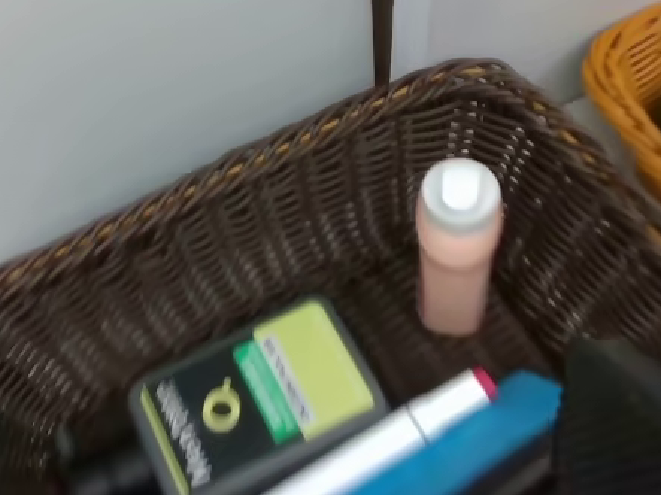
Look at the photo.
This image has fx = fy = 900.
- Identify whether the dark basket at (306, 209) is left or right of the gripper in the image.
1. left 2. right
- 2
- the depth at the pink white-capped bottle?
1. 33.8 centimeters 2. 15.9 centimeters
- 1
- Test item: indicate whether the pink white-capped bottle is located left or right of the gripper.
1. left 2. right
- 2
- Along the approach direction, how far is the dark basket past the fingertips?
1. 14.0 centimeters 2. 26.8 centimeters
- 2
